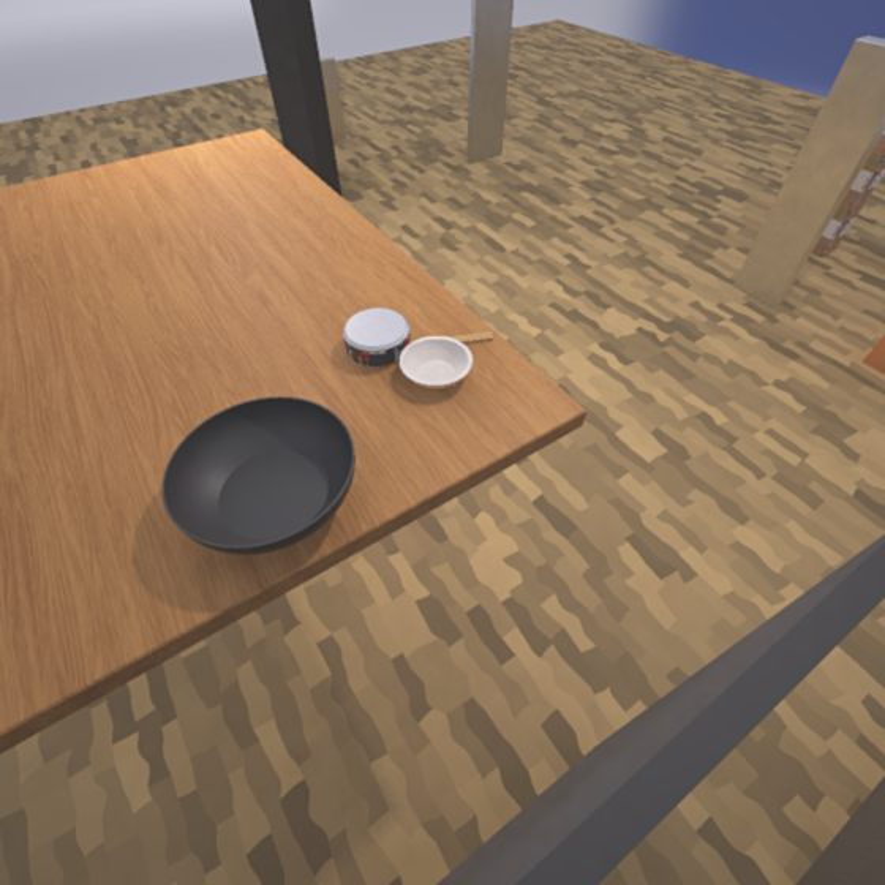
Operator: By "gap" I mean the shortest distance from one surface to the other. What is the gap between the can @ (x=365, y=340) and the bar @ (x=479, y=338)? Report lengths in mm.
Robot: 41
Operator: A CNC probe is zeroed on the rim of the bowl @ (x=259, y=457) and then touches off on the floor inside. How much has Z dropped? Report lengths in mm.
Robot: 48
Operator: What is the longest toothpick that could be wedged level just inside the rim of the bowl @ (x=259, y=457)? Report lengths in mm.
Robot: 175
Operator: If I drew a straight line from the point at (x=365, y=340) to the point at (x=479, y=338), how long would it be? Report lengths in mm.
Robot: 153
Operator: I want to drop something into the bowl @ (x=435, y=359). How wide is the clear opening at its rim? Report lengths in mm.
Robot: 80
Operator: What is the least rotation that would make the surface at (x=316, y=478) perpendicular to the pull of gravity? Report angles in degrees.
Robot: 0
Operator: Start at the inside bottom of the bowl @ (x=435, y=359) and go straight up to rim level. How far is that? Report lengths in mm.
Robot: 22
